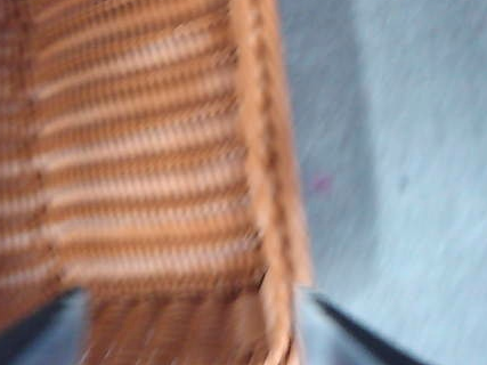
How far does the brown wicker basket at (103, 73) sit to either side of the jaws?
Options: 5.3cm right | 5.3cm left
5.3cm left
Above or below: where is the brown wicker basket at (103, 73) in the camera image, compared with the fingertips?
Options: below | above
above
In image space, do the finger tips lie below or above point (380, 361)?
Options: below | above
above
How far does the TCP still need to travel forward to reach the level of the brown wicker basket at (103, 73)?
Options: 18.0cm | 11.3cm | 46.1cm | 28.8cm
18.0cm
